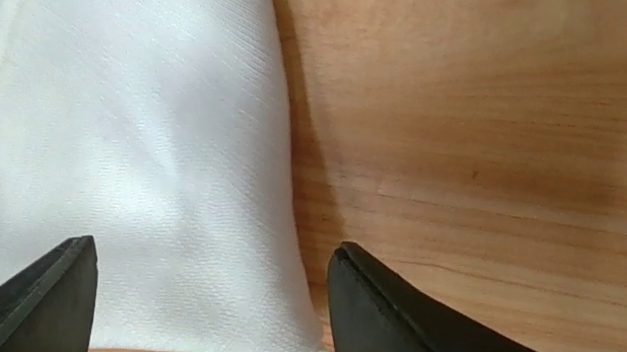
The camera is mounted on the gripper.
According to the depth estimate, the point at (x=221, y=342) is 196 millimeters from the camera.
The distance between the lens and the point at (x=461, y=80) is 174 millimeters.
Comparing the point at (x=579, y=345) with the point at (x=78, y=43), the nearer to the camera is the point at (x=579, y=345).
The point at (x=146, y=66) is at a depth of 200 millimeters.
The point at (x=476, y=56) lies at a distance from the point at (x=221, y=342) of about 108 millimeters.
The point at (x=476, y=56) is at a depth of 171 millimeters.
